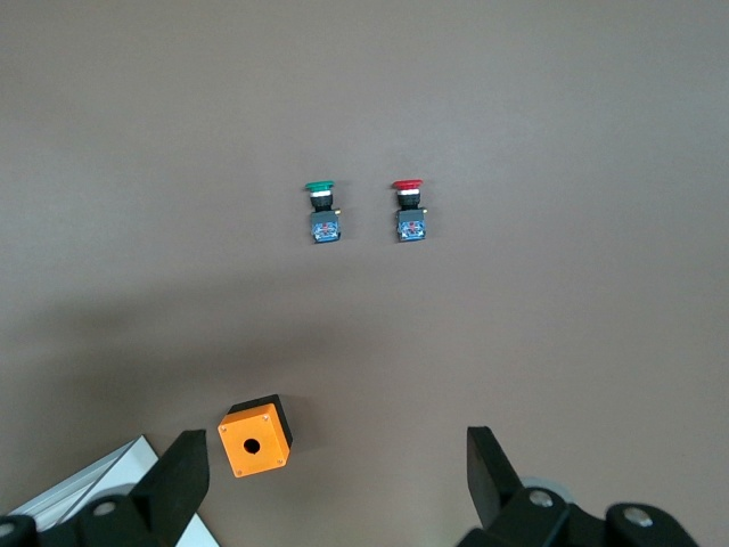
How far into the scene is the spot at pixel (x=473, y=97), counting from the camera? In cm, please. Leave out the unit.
57.0

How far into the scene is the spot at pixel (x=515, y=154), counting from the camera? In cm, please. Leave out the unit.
58.2

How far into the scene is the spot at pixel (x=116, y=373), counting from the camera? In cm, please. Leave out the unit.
63.7

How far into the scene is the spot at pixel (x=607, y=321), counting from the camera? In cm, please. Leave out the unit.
62.1

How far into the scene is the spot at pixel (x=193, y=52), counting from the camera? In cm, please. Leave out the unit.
56.3

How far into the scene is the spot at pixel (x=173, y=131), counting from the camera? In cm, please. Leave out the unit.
58.0

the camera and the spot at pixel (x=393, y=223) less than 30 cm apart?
no

